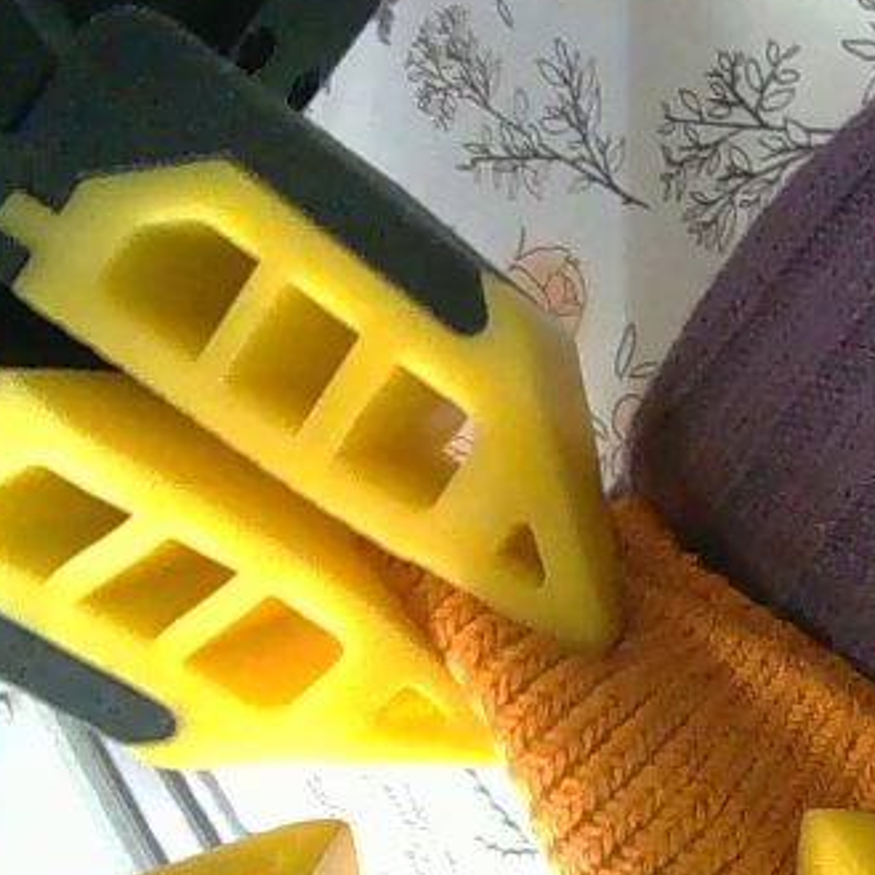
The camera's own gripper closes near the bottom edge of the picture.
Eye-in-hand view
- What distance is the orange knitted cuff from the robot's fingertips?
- 0.5 inches
